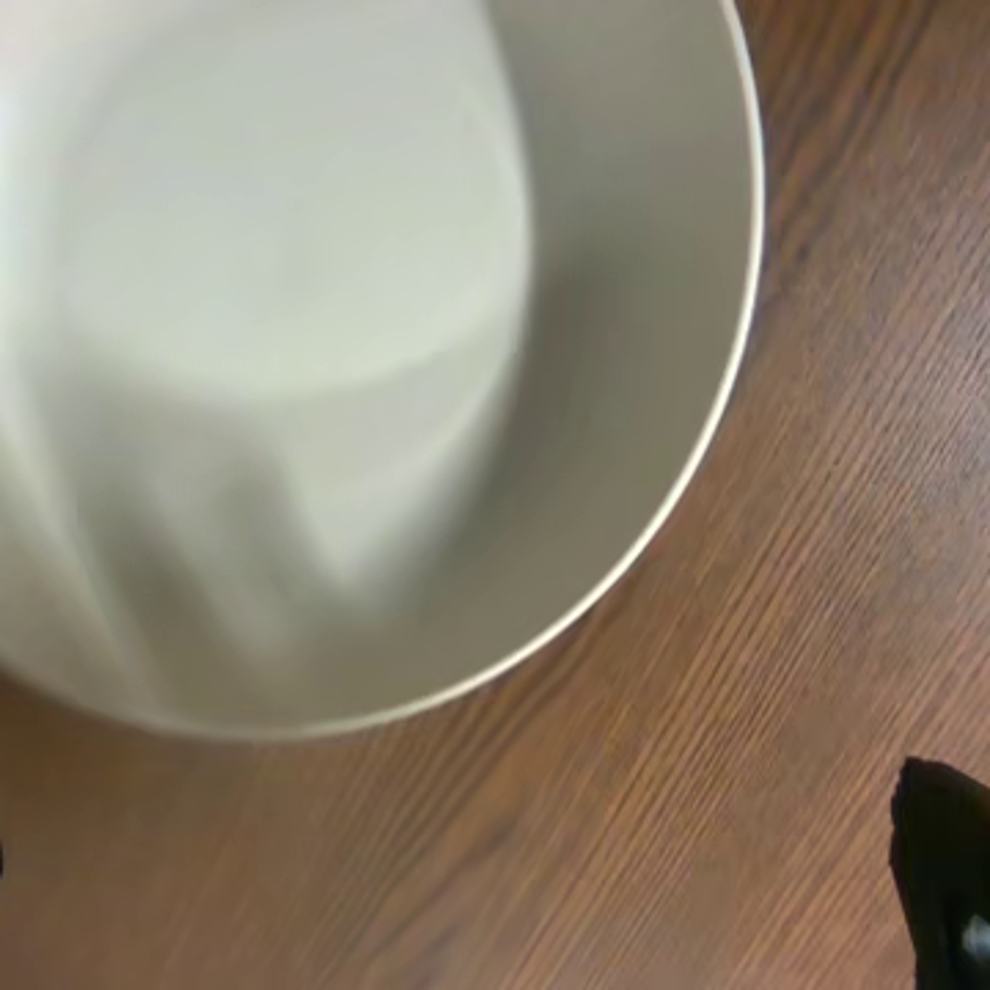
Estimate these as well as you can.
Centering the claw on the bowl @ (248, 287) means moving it 1.7 inches left and 1.0 inches up.
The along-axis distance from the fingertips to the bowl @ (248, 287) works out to 6.0 inches.
